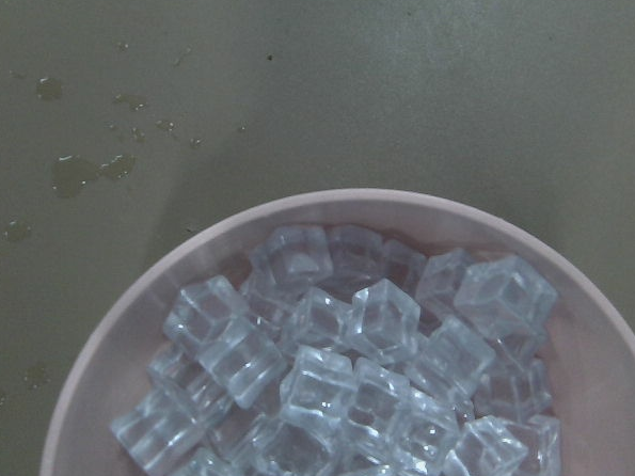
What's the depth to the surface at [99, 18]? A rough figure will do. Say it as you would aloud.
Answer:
twenty-five centimetres
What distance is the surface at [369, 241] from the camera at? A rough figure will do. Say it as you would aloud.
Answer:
twenty centimetres
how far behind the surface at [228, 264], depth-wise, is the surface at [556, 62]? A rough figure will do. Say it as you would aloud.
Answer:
six centimetres
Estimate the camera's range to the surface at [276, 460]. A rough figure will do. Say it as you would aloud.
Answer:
nineteen centimetres
